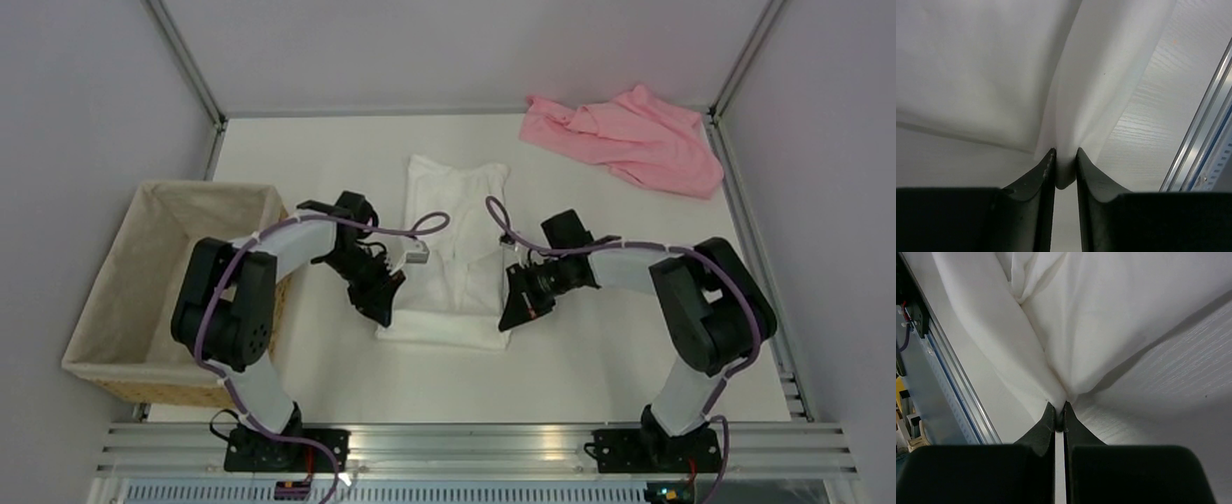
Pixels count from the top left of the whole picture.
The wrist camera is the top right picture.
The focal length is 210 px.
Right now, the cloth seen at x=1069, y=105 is 1.3 in from the gripper tips.
